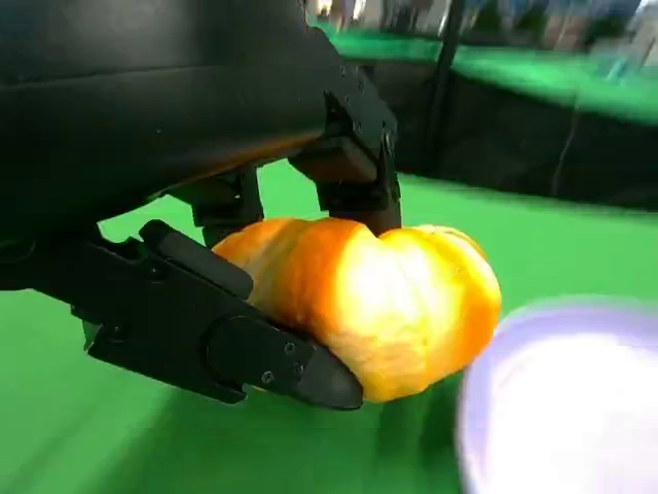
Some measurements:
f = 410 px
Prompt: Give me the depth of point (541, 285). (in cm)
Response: roughly 27.9 centimeters

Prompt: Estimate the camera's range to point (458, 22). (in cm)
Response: roughly 68.9 centimeters

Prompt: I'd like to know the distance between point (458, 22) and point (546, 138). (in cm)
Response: roughly 25.4 centimeters

